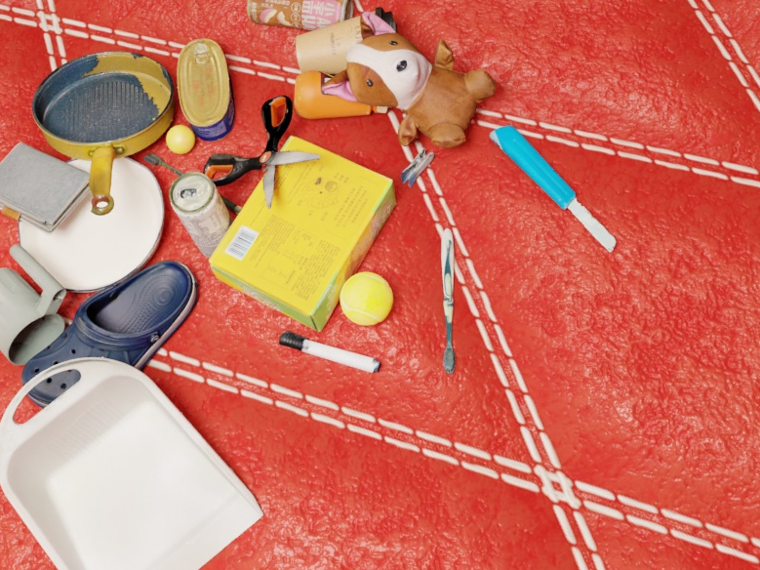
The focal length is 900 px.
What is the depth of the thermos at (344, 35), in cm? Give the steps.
Edges: (297, 60), (396, 26)
Real span parallel to the image plane ≈ 14.6 cm
Span in pixels = √((396 − 297)² + (60 − 26)²) = 105 px
Depth = focal length × real span / span in pixels = 900 × 14.6 / 105 = 125.1 cm
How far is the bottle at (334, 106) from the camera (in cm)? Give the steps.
Edges: (295, 113), (386, 107)
Real span parallel to the image plane ≈ 12.6 cm
Span in pixels = √((386 − 295)² + (113 − 107)²) = 91 px
Depth = focal length × real span / span in pixels = 900 × 12.6 / 91 = 124.6 cm
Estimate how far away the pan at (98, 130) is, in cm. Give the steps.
Edges: (37, 88), (113, 208)
Real span parallel to the image plane ≈ 18.9 cm
Span in pixels = √((113 − 37)² + (208 − 88)²) = 142 px
Depth = focal length × real span / span in pixels = 900 × 18.9 / 142 = 119.8 cm
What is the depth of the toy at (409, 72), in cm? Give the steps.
Edges: (361, 14), (492, 94)
Real span parallel to the image plane ≈ 20.0 cm
Span in pixels = √((492 − 361)² + (94 − 14)²) = 153 px
Depth = focal length × real span / span in pixels = 900 × 20.0 / 153 = 117.6 cm
